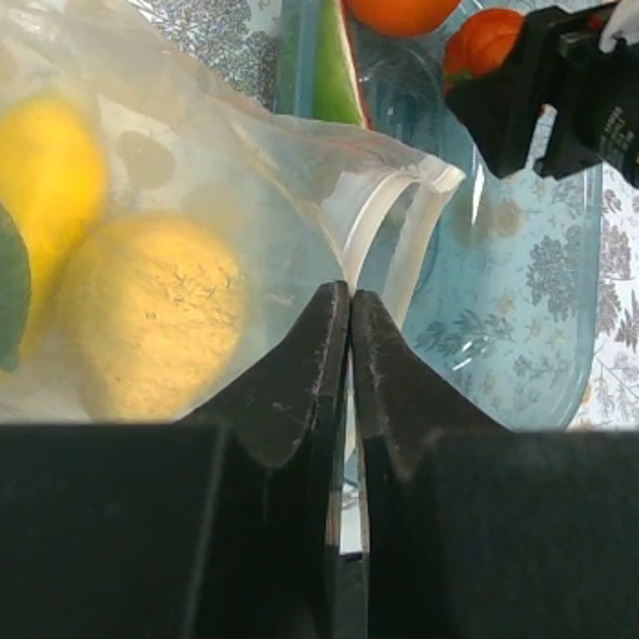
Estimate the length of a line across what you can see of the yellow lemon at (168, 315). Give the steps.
Actual size ≈ 6.9 cm
Endpoints: (59, 315), (244, 315)
Size in the image = 244 - 59 = 185 px
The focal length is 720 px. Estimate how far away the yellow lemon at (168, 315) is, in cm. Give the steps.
Depth = focal length * actual size / size in the image = 720 * 6.9 / 185 = 26.9 cm
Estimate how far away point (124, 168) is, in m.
0.30
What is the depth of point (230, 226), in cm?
29.8
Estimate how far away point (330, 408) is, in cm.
8.6
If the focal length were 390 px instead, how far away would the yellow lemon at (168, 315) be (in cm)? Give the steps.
Depth = focal length * actual size / size in the image = 390 * 6.9 / 185 = 14.5 cm
